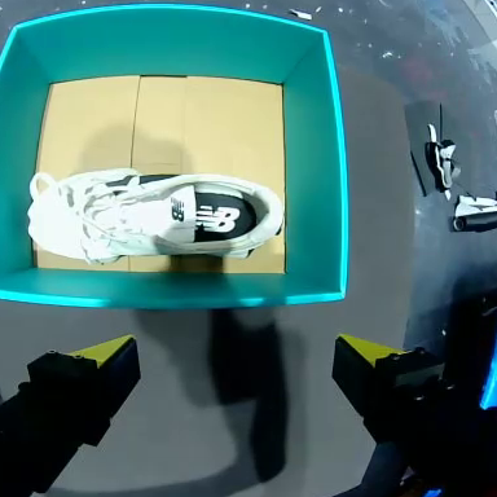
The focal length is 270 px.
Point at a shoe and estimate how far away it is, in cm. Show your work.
Pixel: (102, 216)
Endpoints: (155, 176), (155, 254)
Size in the image = 254 - 176 = 78 px
Actual size ≈ 7.3 cm
Distance = focal length * actual size / size in the image = 270 * 7.3 / 78 = 25.3 cm
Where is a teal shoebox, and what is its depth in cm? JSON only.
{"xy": [128, 40], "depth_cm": 24.2}
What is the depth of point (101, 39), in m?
0.228
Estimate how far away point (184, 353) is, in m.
0.356
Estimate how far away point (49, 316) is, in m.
0.313
